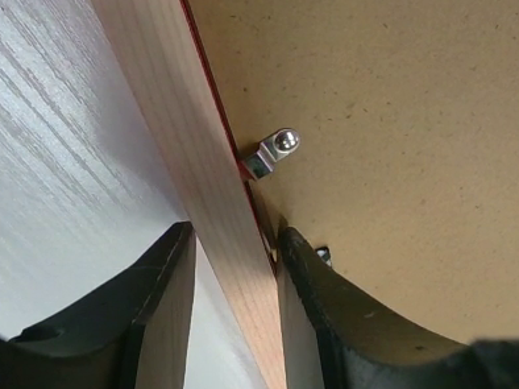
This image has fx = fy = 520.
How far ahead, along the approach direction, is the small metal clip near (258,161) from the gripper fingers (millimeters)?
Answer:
7 millimeters
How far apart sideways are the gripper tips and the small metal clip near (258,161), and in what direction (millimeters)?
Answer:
right: 7 millimeters
